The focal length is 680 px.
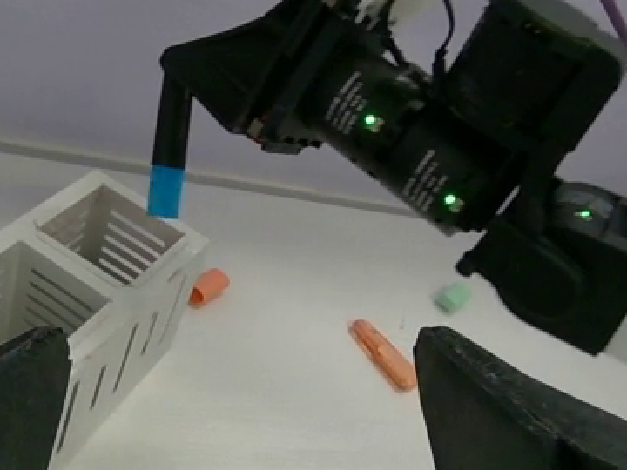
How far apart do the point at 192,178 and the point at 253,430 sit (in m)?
0.356

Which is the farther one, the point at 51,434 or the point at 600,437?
the point at 51,434

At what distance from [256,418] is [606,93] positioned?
0.369 m

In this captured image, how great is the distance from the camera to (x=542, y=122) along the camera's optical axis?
0.313 meters

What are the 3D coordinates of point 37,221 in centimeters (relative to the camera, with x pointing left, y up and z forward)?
(18.3, 0.9, 44.0)

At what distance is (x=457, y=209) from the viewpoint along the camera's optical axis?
34.2 cm

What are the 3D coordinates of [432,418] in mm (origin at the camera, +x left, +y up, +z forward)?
(-24, -37, 136)

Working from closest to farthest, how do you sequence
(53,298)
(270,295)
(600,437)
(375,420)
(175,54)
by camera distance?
1. (600,437)
2. (175,54)
3. (53,298)
4. (375,420)
5. (270,295)

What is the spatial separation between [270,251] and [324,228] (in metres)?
0.091

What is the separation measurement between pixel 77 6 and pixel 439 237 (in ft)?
1.624

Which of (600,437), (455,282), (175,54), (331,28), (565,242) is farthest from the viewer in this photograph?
(455,282)

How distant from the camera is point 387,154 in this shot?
0.350m

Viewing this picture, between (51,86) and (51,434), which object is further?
(51,86)

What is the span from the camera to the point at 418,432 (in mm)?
606

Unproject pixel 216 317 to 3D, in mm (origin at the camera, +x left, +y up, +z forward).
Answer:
(89, -76, 620)

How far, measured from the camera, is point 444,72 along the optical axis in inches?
12.95

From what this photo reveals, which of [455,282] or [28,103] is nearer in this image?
[28,103]

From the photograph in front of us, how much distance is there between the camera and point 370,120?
0.350m

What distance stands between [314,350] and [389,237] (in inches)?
9.24

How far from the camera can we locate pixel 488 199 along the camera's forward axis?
339 millimetres

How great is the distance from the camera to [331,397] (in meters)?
0.600

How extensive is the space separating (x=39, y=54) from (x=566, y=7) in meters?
0.531

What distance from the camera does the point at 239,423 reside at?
0.542 metres
